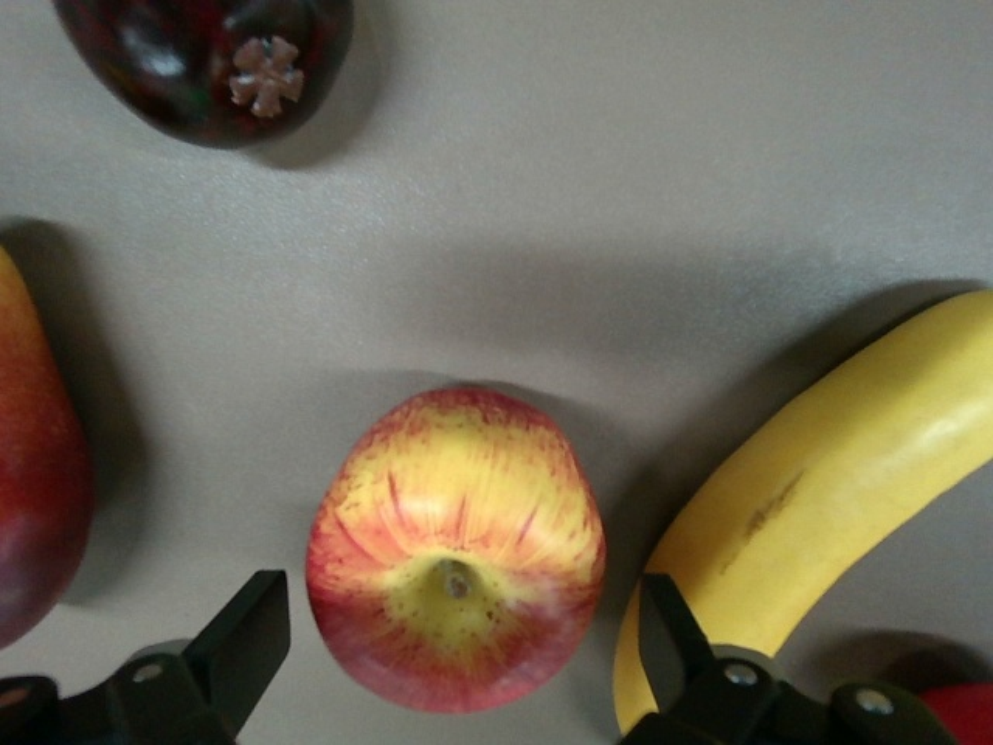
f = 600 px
Locate the banana relative to the gripper fingertips. Express the answer as x, y, z in inches on the camera axes x right, y up, z backward. (4.2, 2.0, 0.7)
How far is the apple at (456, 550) from the fingertips along the camera's axes (x right, y up, z backward)? Express x, y, z in inches as the signed offset from the fingertips to it. (0.0, 1.1, 1.5)
